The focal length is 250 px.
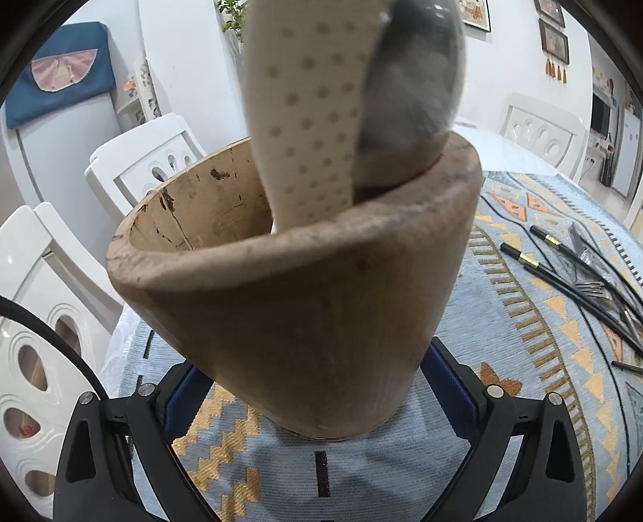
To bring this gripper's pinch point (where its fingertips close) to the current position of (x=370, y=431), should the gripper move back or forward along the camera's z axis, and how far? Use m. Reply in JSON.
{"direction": "back", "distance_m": 0.027}

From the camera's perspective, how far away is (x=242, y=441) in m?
0.105

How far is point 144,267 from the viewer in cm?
3.1

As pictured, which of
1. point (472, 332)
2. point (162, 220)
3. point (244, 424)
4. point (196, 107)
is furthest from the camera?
point (196, 107)

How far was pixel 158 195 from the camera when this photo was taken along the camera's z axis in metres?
0.065

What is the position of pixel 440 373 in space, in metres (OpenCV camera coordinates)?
(0.050, 0.043, 0.086)

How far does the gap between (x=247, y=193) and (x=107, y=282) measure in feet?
0.821

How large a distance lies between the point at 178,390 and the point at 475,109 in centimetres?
113.7

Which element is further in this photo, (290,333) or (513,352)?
(513,352)

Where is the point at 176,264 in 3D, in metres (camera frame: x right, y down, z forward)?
(-0.020, -0.001, 0.030)

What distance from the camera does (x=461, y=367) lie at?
0.079 metres

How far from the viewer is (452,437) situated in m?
0.091

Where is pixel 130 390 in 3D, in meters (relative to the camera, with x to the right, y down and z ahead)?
(-0.135, 0.088, 0.122)

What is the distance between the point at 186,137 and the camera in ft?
1.587

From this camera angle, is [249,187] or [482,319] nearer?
[249,187]

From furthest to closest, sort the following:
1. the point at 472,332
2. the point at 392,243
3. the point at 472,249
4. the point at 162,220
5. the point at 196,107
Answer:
the point at 196,107 > the point at 472,249 > the point at 472,332 > the point at 162,220 > the point at 392,243

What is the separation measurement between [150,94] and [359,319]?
0.836 m

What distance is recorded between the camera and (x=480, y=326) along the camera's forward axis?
0.439 feet

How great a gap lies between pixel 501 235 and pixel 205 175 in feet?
0.801

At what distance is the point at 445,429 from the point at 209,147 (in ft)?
2.610

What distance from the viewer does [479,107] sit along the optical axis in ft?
2.199

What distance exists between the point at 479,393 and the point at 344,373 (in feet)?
0.182

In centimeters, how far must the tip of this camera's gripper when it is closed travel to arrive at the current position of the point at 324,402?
7.1

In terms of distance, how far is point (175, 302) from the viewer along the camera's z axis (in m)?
0.031

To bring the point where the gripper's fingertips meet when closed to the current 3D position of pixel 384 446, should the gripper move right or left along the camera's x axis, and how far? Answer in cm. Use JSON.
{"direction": "right", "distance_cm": 3.3}

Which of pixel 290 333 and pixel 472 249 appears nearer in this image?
pixel 290 333

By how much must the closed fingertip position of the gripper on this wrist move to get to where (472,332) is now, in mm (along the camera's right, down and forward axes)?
(98, 6, 2)
